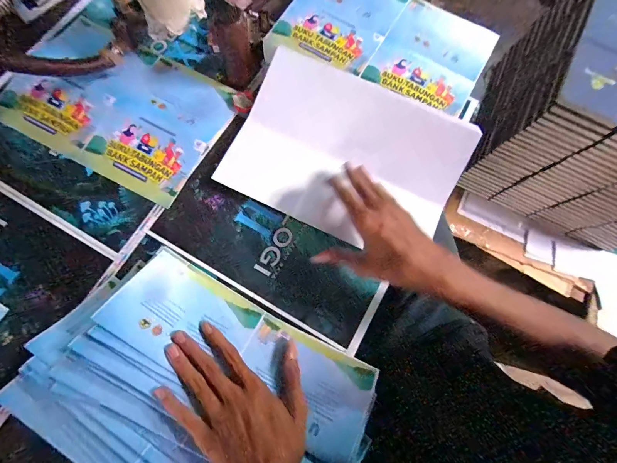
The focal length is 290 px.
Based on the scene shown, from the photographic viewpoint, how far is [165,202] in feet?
1.325

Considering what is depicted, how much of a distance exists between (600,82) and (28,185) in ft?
3.867

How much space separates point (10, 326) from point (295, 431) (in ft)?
1.190

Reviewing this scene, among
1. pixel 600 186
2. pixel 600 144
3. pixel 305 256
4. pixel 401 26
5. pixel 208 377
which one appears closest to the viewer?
pixel 208 377

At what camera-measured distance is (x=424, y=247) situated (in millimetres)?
303

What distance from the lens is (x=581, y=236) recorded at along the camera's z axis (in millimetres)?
1084

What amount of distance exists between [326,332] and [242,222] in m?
0.184

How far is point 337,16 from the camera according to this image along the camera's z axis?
46.0cm

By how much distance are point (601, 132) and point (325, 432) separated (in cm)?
90.2

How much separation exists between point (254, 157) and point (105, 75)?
250 millimetres

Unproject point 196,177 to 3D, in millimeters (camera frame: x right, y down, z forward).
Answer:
(-157, -76, 412)

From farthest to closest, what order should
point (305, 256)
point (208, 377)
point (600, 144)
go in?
point (600, 144) > point (305, 256) > point (208, 377)

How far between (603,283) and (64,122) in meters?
1.572

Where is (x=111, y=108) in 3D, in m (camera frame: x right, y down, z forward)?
(-0.286, -0.178, 0.426)

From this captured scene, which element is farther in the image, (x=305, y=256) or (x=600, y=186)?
(x=600, y=186)

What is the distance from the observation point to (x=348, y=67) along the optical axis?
1.422ft

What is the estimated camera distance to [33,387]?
11.71 inches

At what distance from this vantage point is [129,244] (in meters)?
0.389

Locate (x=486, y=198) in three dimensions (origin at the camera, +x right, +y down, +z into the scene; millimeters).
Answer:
(686, -129, 1133)

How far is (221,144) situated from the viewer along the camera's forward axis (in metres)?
0.428

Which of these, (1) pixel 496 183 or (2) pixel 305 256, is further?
(1) pixel 496 183

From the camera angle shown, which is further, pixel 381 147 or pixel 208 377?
pixel 381 147

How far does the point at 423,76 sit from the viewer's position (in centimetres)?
43.7
